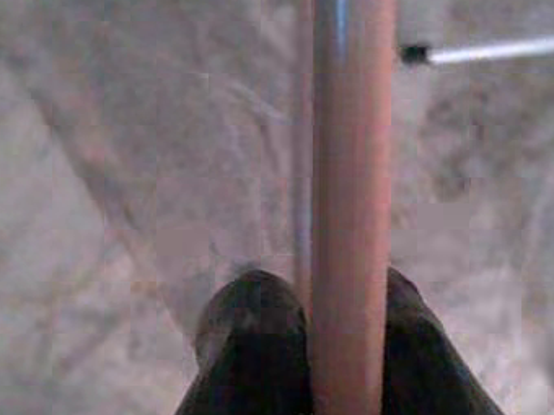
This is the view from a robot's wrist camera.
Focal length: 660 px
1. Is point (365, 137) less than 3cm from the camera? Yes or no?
no
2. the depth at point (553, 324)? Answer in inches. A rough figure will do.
It's about 34in away.
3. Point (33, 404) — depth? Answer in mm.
I'd estimate 670mm.
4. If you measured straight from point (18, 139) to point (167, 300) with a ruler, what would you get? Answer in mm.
~235mm
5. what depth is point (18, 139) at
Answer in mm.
About 705mm from the camera.
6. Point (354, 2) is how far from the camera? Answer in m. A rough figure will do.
Looks like 0.06m.
